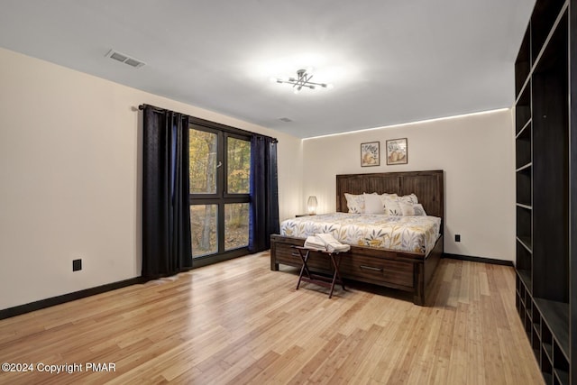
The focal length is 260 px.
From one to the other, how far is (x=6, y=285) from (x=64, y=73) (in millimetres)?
2041

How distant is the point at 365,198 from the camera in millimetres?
4691

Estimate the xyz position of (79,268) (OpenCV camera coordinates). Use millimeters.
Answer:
(-2164, 785, 2713)

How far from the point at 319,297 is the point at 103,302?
219cm

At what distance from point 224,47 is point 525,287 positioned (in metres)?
3.05

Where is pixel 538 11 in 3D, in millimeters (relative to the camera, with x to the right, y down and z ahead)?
(1579, -1144, 1651)

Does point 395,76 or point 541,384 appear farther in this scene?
point 395,76

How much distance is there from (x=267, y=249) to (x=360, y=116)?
2857 millimetres

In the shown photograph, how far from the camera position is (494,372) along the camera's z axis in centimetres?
159

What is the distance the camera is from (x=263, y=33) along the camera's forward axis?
2.04 meters

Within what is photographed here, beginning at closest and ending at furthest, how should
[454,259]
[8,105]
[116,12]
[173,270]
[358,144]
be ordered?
[116,12], [8,105], [173,270], [454,259], [358,144]

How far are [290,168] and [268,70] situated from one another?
10.3 feet

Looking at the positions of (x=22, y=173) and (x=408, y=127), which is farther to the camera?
(x=408, y=127)

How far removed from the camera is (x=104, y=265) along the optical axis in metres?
2.89

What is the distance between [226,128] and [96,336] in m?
3.14

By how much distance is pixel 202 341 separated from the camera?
1.93 m

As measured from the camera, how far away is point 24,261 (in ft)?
7.79

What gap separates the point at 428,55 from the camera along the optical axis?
92.9 inches

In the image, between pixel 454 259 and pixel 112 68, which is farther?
pixel 454 259

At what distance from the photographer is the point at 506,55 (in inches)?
93.0

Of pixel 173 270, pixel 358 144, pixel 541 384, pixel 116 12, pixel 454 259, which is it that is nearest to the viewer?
pixel 541 384

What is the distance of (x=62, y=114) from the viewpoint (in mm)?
2617

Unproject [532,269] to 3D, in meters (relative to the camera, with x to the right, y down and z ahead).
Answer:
(1.60, 0.50, 1.72)
